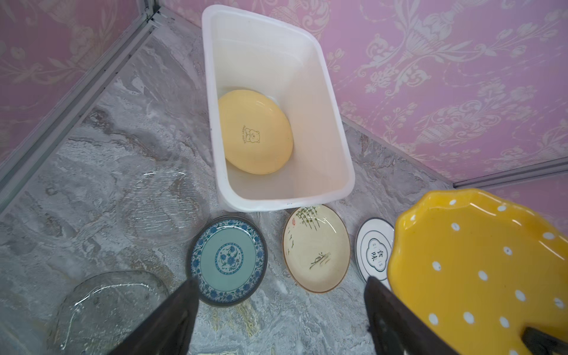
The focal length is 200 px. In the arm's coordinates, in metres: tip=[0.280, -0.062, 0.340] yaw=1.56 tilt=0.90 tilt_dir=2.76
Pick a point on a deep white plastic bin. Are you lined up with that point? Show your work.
Deep white plastic bin: at (263, 56)
Spot straight below the gripper: (207, 262)
Offset right in the picture ~ 0.061 m
Offset up in the picture ~ 0.390 m
Picture right, in the arm's axes = (cos(yaw), sin(yaw)) = (cos(1.56), sin(1.56)) = (0.011, 1.000)
Picture up, in the arm's axes = (-sin(yaw), cos(yaw)) = (-1.000, 0.011)
Move = offset right * picture right + offset up * picture up = 0.061 * (0.011, 1.000) + 0.390 * (-1.000, 0.011) = (-0.389, 0.065) m
New position = tip + move = (0.280, -0.062) + (-0.389, 0.065) = (-0.109, 0.003) m
Distance to move = sqrt((-0.389)**2 + 0.065**2) = 0.394 m
Lined up (within 0.02 m)? 0.394 >= 0.02, so no
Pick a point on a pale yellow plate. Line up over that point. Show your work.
Pale yellow plate: at (255, 124)
Spot straight below the gripper: (207, 262)
Offset right in the picture ~ 0.078 m
Offset up in the picture ~ 0.289 m
Picture right, in the arm's axes = (cos(yaw), sin(yaw)) = (cos(1.56), sin(1.56)) = (0.011, 1.000)
Picture up, in the arm's axes = (-sin(yaw), cos(yaw)) = (-1.000, 0.011)
Move = offset right * picture right + offset up * picture up = 0.078 * (0.011, 1.000) + 0.289 * (-1.000, 0.011) = (-0.288, 0.081) m
New position = tip + move = (0.280, -0.062) + (-0.288, 0.081) = (-0.008, 0.019) m
Distance to move = sqrt((-0.288)**2 + 0.081**2) = 0.299 m
Already lined up (within 0.02 m)? 0.299 >= 0.02, so no
